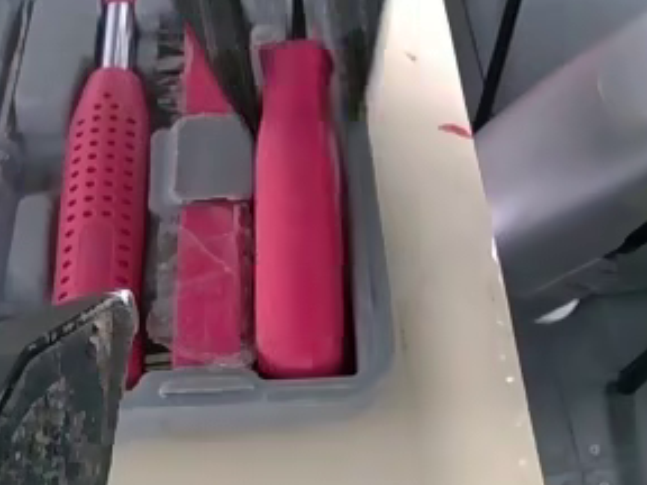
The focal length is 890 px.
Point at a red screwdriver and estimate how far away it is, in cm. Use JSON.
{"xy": [106, 151], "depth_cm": 22.7}
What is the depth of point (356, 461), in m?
0.211
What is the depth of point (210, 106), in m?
0.239
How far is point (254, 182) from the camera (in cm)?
22.4
